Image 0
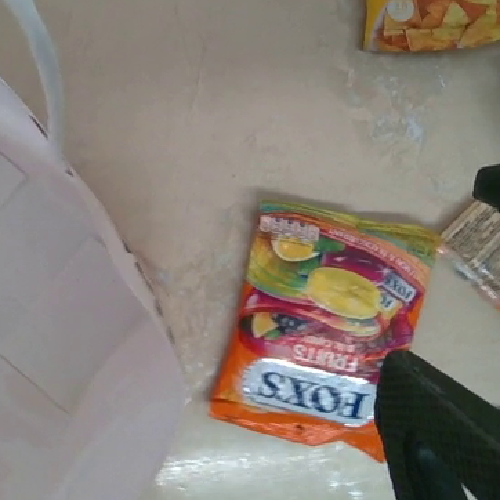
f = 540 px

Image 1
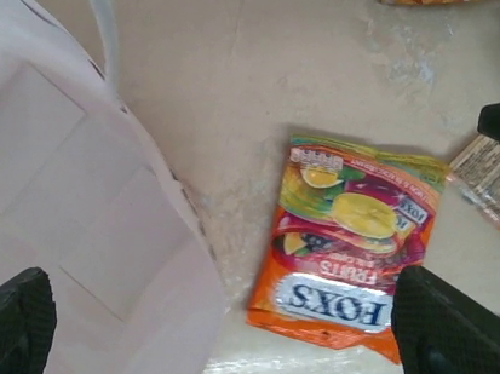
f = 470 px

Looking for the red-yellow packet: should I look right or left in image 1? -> right
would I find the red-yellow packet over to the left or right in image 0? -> right
